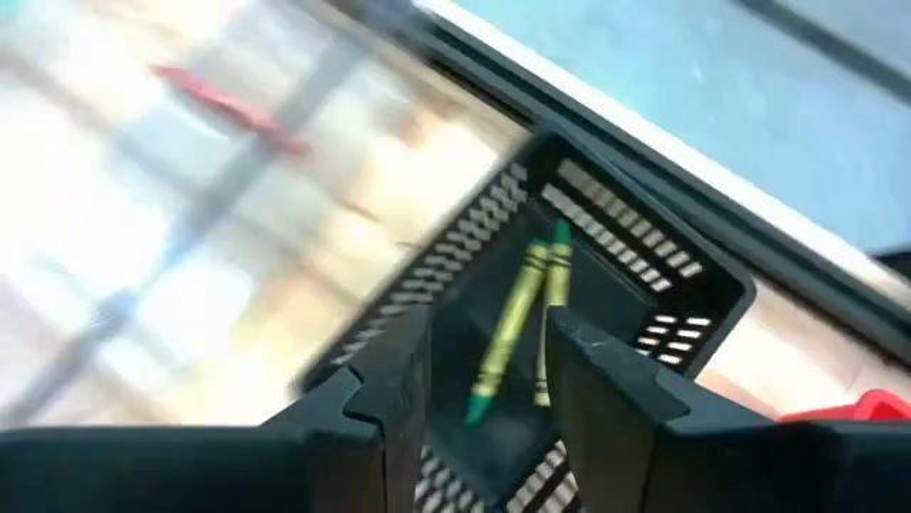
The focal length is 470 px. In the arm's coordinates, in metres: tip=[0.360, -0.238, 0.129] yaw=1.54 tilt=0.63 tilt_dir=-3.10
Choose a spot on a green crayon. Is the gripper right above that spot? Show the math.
Green crayon: at (510, 325)
Spot straight below the gripper: (488, 360)
Error right in the image ~ 0.011 m
Error up in the image ~ 0.016 m
Image right, in the arm's axes = (cos(yaw), sin(yaw)) = (cos(1.54), sin(1.54)) = (0.031, 1.000)
Image up, in the arm's axes = (-sin(yaw), cos(yaw)) = (-1.000, 0.031)
Move = error right * image right + error up * image up = 0.011 * (0.031, 1.000) + 0.016 * (-1.000, 0.031) = (-0.016, 0.011) m
Goal = tip + move = (0.360, -0.238) + (-0.016, 0.011) = (0.344, -0.227) m
Distance to move = sqrt((-0.016)**2 + 0.011**2) = 0.019 m
Lined up (within 0.02 m)? 0.019 < 0.02, so yes
